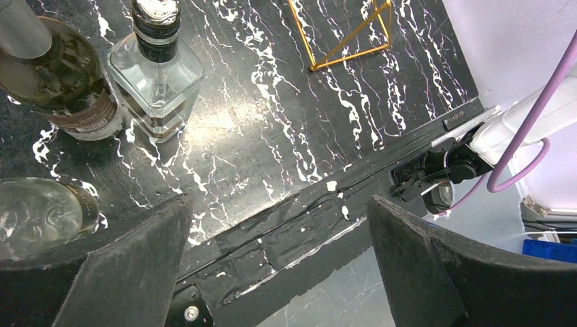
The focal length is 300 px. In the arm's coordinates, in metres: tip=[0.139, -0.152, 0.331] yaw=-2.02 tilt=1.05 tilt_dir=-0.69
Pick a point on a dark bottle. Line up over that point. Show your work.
Dark bottle: at (53, 78)
Spot straight below the gripper: (198, 203)
Error right in the picture ≈ -0.136 m
Error up in the picture ≈ 0.091 m
Picture right, in the arm's axes = (cos(yaw), sin(yaw)) = (cos(-2.02), sin(-2.02)) = (-0.434, -0.901)
Picture up, in the arm's axes = (-sin(yaw), cos(yaw)) = (0.901, -0.434)
Move = error right × picture right + error up × picture up = -0.136 × (-0.434, -0.901) + 0.091 × (0.901, -0.434) = (0.141, 0.083) m
Target = tip + move = (0.139, -0.152) + (0.141, 0.083) = (0.280, -0.069) m
Distance to move = √(0.141² + 0.083²) = 0.164 m
Already lined up (within 0.02 m)? 0.164 ≥ 0.02, so no
